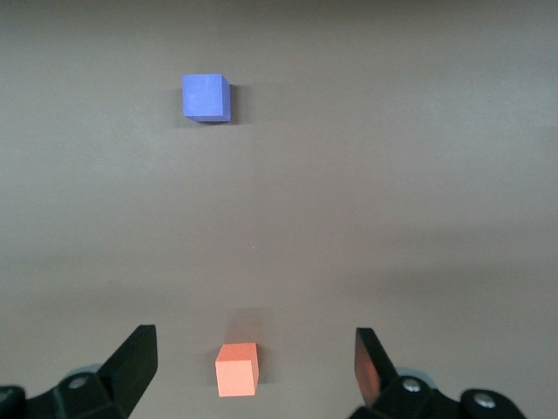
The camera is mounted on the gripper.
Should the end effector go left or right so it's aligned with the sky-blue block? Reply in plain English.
Confirmed: left.

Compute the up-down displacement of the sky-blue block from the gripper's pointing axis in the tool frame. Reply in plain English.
Shift 195 mm up to line up.

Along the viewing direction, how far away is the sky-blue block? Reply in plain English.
Estimated at 496 mm.

